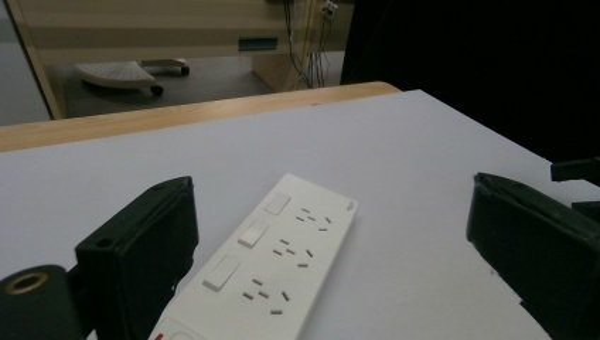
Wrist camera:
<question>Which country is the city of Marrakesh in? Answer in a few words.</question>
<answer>Morocco</answer>
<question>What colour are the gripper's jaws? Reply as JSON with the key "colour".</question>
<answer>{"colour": "black"}</answer>
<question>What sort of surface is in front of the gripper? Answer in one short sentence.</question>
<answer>It is a table with a plain, pale top.</answer>
<question>Checking: how far is the spot at (x=275, y=261) from my camera right now?</question>
<answer>About 0.245 meters from the camera.</answer>
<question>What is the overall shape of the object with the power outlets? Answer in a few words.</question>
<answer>A long rectangle</answer>
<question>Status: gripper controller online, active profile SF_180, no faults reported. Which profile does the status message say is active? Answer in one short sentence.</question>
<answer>The active profile is SF_180.</answer>
<question>What's the distance to pixel (x=388, y=152) from the camera position?</question>
<answer>Around 0.450 meters.</answer>
<question>Measure the straight-line distance from the spot at (x=275, y=261) to pixel (x=388, y=152).</question>
<answer>Best guess: 0.272 meters.</answer>
